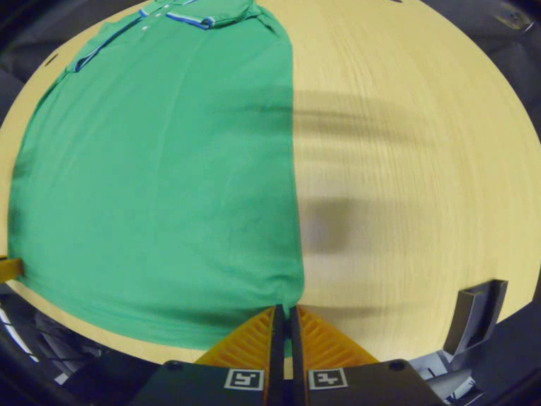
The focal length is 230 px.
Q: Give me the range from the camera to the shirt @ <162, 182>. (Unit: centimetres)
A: 14.8
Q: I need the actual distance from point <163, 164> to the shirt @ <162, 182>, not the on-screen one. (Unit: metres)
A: 0.015
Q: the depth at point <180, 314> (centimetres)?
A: 13.4
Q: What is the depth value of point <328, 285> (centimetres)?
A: 13.5
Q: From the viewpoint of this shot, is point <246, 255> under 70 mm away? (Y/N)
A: N.
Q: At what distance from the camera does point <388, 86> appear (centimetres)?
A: 15.6
